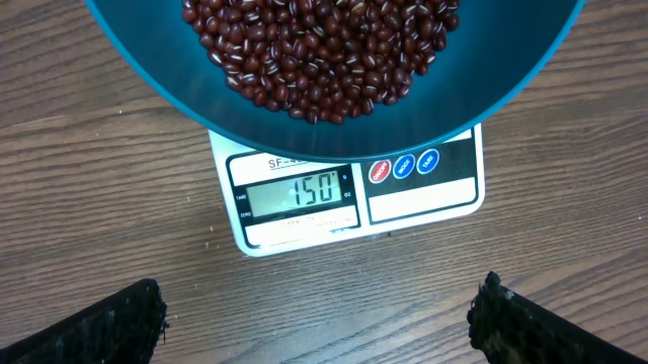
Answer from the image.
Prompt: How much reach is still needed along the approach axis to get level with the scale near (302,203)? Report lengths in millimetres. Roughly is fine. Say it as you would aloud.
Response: ninety-five millimetres

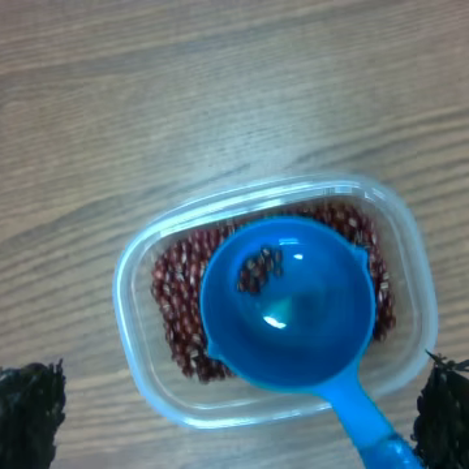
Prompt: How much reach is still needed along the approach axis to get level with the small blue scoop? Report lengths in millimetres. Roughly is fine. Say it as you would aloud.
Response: one hundred thirty-two millimetres

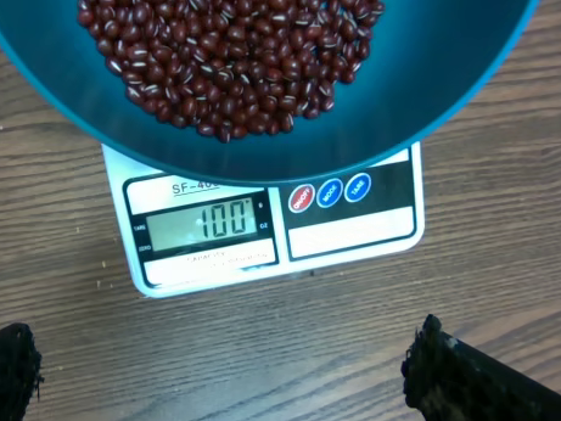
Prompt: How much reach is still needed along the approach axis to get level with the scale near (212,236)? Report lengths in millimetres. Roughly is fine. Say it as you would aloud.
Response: ninety-nine millimetres

